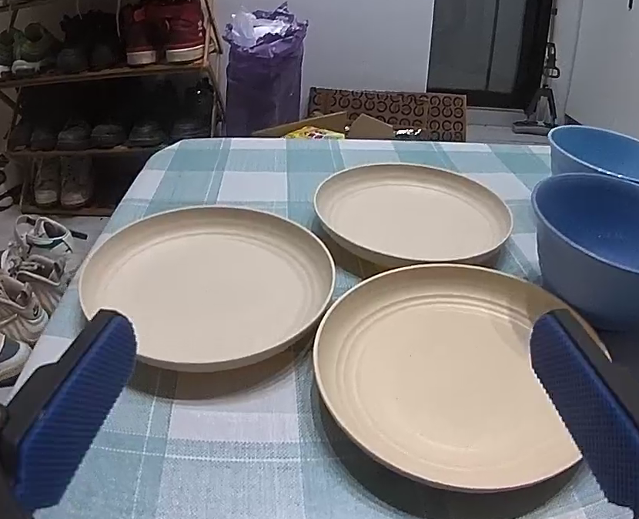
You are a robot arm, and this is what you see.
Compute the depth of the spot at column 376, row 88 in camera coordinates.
137.1 centimeters
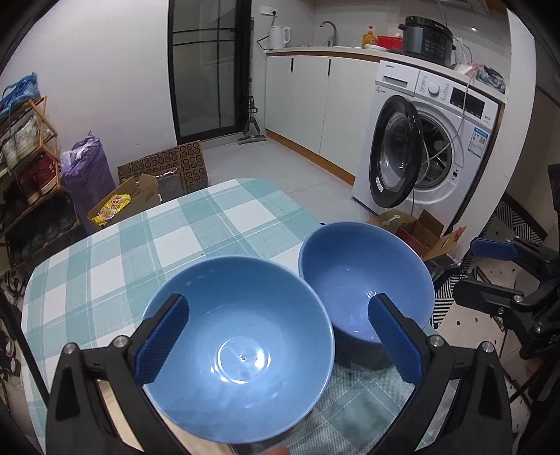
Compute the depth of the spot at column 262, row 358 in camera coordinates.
21.0 centimeters
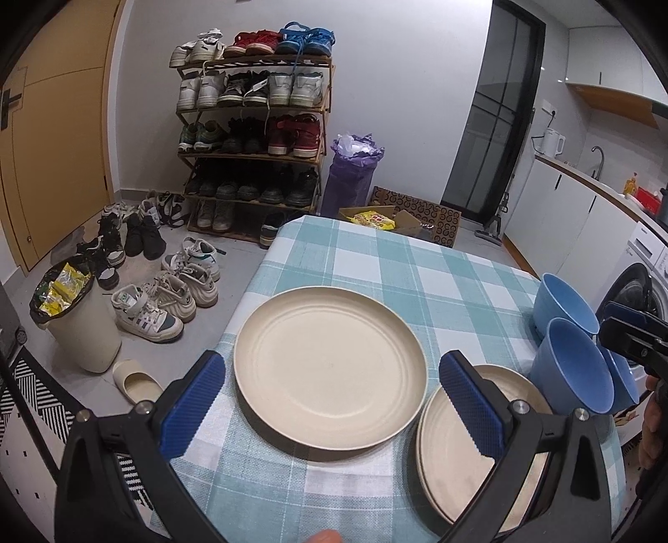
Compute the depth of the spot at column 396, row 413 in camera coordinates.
21.9 centimeters
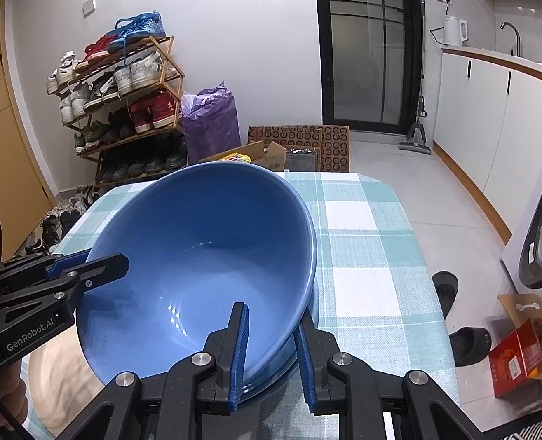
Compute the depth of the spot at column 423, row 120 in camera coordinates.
158.6 centimeters
